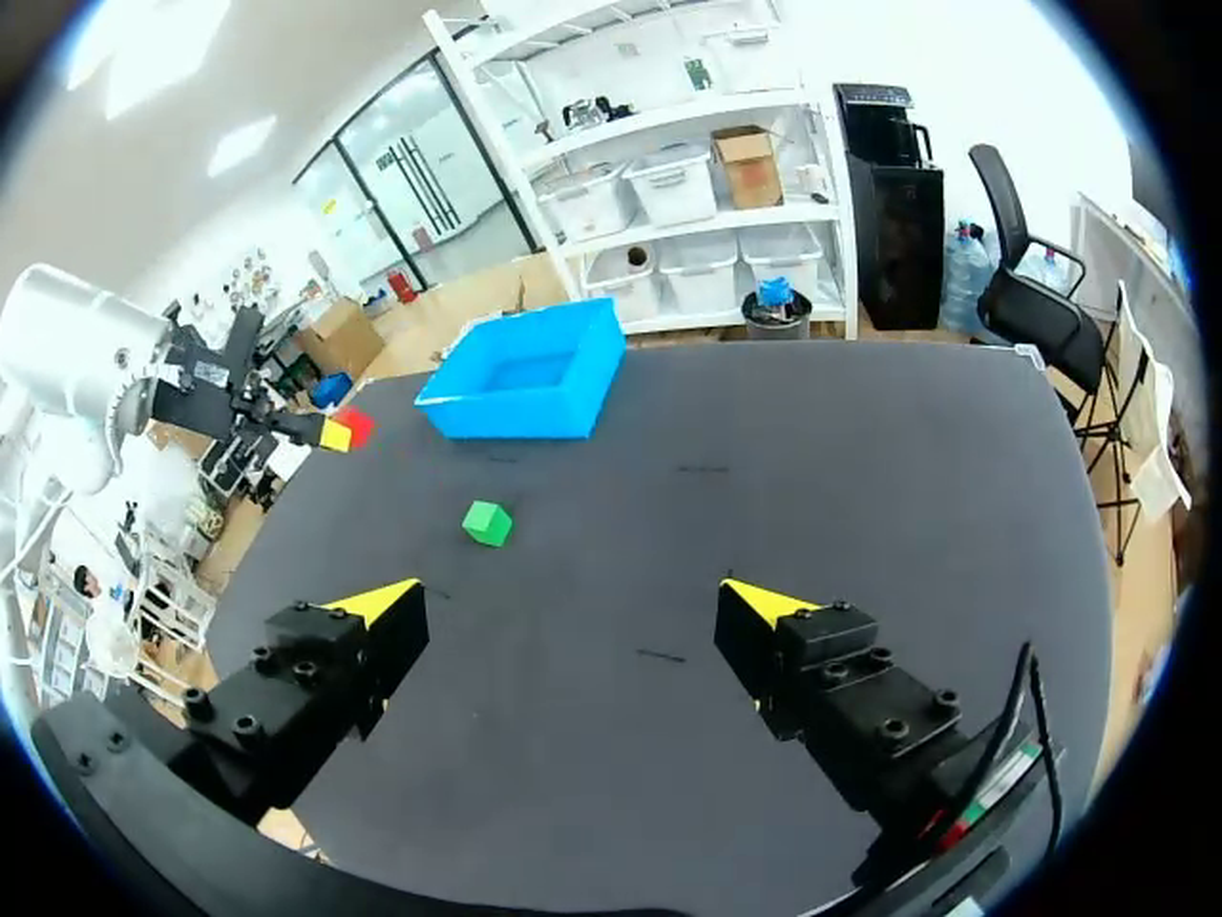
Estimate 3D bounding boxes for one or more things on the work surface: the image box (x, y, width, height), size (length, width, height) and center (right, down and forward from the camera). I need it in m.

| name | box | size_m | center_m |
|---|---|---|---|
| green cube | [462, 501, 52, 47] | [0.035, 0.032, 0.028] | [-0.110, 0.065, 0.360] |

